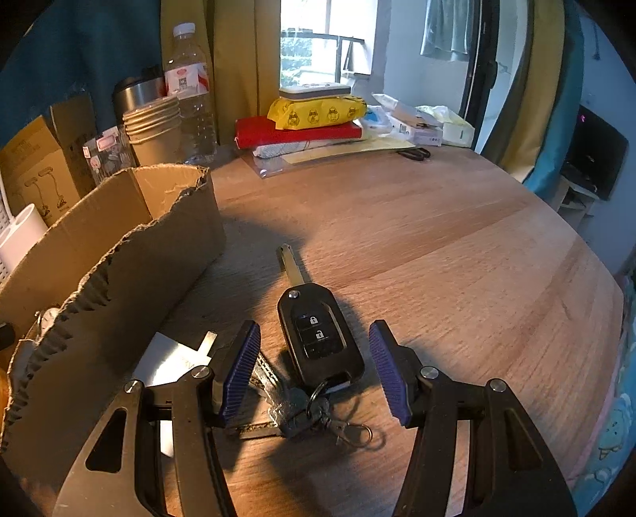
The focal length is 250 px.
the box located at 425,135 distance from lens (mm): 354
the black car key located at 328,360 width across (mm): 34
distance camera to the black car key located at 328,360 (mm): 116
